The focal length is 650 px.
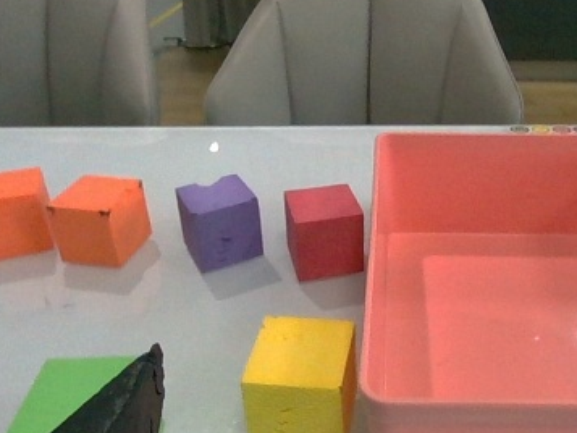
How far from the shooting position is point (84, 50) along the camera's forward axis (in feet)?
3.582

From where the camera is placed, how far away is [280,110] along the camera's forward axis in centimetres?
105.9

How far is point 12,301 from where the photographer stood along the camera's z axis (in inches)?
22.76

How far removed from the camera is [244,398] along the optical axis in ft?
1.265

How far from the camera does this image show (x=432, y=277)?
1.830 feet

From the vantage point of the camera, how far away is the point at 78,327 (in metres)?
0.541

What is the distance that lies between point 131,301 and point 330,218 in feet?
0.606

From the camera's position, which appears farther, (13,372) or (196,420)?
(13,372)

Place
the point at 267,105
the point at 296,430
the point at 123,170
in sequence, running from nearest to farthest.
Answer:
the point at 296,430, the point at 123,170, the point at 267,105

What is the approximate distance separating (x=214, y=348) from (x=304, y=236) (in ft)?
0.384

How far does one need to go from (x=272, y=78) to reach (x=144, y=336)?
615mm

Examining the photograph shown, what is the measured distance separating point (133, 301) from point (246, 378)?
21.6 centimetres

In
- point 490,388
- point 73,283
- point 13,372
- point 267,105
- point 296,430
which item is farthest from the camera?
point 267,105

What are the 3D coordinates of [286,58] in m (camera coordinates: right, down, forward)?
(-0.001, -0.257, 1.055)

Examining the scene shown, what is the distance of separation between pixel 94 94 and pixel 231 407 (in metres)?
0.782

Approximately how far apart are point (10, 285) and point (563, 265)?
494 millimetres

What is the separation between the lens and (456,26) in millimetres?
993

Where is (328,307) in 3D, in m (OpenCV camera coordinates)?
(0.034, 0.076, 0.538)

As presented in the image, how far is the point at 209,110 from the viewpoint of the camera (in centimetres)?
98.9

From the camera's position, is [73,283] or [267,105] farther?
[267,105]

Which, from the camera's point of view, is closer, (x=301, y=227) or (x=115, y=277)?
(x=301, y=227)

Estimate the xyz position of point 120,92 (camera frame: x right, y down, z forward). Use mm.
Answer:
(-262, -195, 1041)

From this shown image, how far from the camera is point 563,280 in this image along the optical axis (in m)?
0.538
